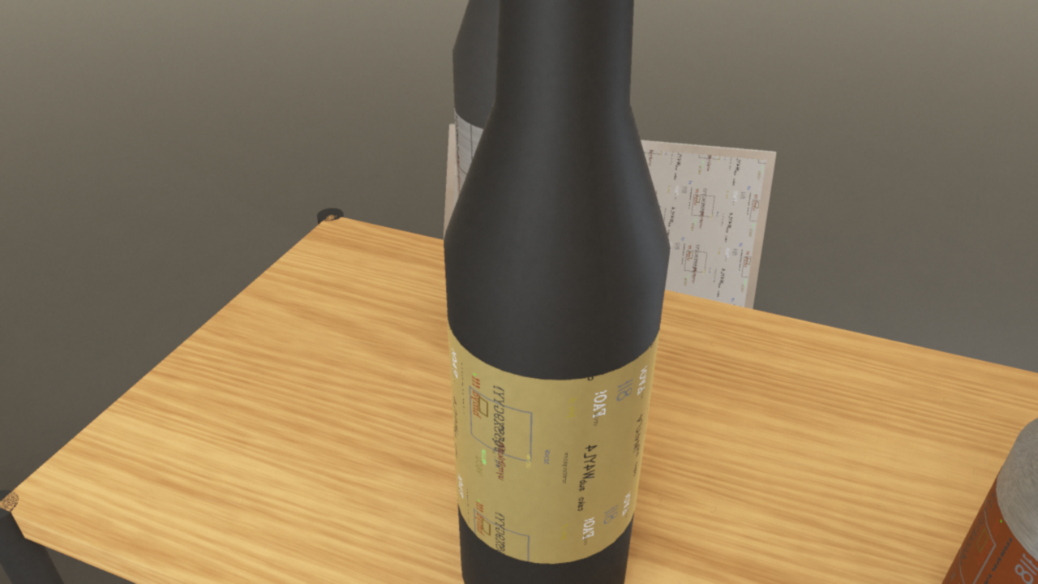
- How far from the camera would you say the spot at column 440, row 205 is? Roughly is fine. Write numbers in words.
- One thousand one hundred fifty-five millimetres.
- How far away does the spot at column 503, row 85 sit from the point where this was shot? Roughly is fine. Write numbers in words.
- One hundred eighty-five millimetres.
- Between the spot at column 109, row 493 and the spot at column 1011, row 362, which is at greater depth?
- The spot at column 1011, row 362.
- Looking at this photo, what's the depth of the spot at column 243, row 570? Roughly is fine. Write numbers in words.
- Two hundred ninety-four millimetres.
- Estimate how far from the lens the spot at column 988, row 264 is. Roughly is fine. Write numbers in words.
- One thousand forty-four millimetres.
